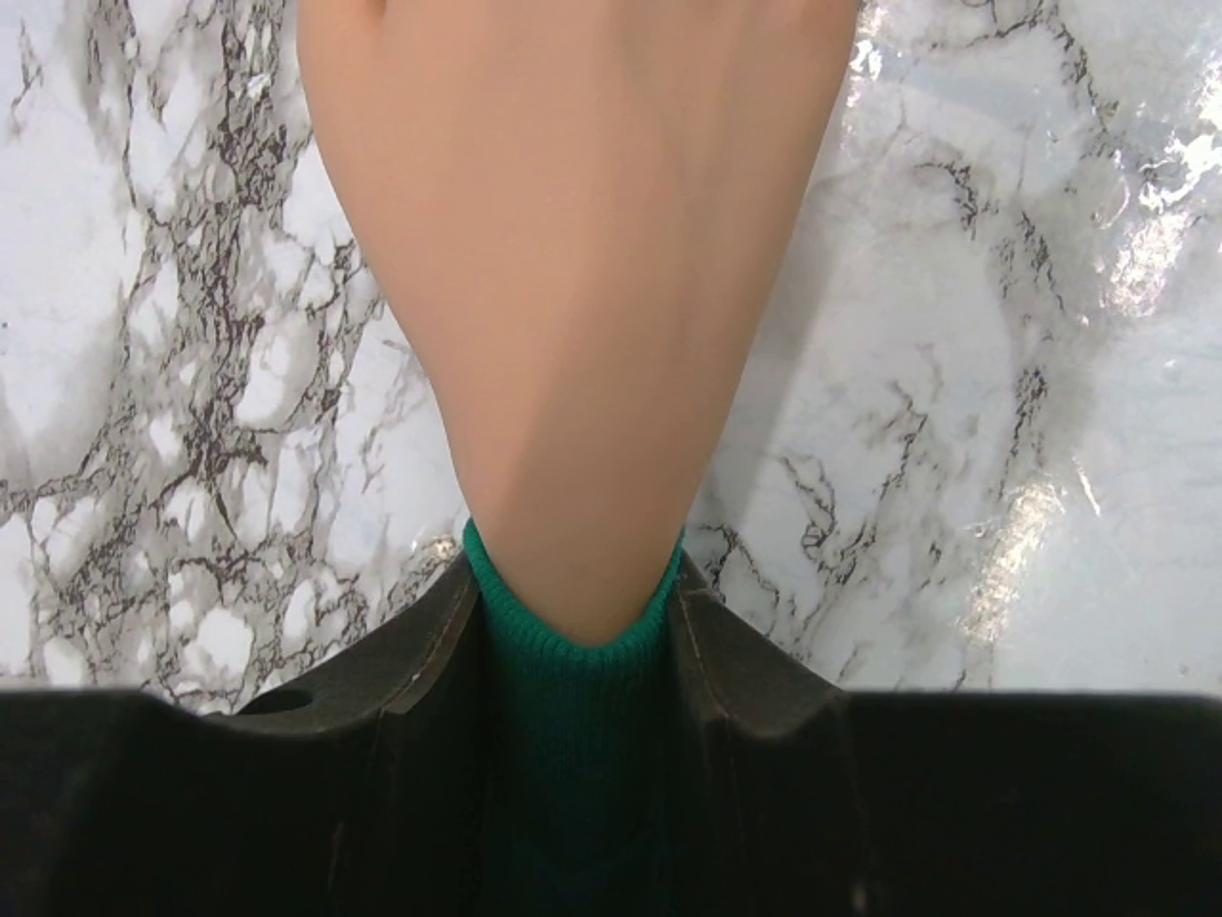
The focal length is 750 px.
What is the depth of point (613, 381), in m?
0.11
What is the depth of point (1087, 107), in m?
0.17
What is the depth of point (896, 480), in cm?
18.4
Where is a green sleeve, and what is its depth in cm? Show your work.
Location: (575, 845)
Opposite edges: (488, 719), (660, 727)
Size in the image = √((660 - 488)² + (727 - 719)²) = 172 px
True size ≈ 2.7 cm
Depth = focal length · true size / size in the image = 750 · 2.7 / 172 = 11.8 cm
